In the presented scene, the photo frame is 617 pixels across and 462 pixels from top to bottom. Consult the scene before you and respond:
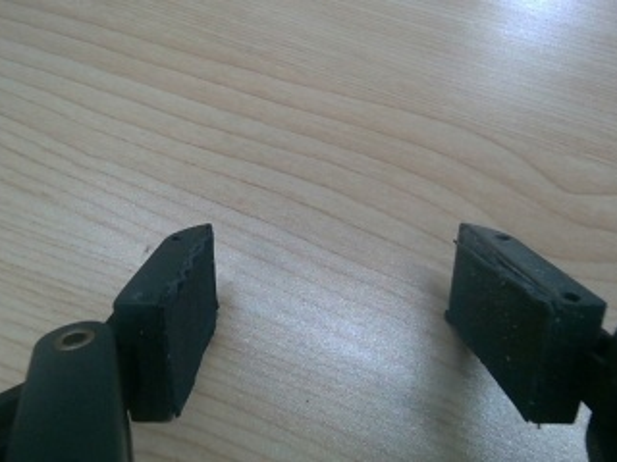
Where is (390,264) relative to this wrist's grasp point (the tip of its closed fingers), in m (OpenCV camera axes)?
(0.016, 0.003, 0.003)

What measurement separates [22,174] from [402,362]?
0.417 feet

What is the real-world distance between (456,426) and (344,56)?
12.8 centimetres

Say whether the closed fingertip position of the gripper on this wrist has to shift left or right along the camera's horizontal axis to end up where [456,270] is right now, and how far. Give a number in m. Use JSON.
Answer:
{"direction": "right", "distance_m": 0.025}

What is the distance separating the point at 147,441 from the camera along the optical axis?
93 mm

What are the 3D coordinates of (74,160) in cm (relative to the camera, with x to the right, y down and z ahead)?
(-7.5, -2.3, 13.2)

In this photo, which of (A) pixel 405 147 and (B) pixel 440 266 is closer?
(B) pixel 440 266

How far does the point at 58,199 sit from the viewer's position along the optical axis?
12.5 centimetres

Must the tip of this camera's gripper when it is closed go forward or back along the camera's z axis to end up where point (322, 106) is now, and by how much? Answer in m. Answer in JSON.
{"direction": "forward", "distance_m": 0.033}

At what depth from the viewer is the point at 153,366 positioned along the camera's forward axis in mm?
66

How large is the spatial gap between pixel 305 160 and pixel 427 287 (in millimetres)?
54

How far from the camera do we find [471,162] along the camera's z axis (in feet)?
0.438

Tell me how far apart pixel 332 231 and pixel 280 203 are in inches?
0.72

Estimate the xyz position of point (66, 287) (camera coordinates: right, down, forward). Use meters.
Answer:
(-0.065, 0.015, 0.111)

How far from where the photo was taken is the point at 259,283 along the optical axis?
0.369 feet

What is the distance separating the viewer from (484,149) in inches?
5.37

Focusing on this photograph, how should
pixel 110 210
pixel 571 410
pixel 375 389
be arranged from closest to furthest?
pixel 571 410 → pixel 375 389 → pixel 110 210

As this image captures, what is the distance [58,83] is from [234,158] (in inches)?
2.99

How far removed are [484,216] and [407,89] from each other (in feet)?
0.182

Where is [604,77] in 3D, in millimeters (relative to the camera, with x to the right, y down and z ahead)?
(108, -56, 154)

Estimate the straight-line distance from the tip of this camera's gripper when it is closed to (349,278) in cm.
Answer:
0.8

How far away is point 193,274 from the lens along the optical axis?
77mm

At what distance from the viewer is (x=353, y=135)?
139mm

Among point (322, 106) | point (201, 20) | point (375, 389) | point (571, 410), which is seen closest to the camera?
point (571, 410)

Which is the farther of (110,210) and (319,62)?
(319,62)

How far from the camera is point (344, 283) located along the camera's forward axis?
0.113 metres
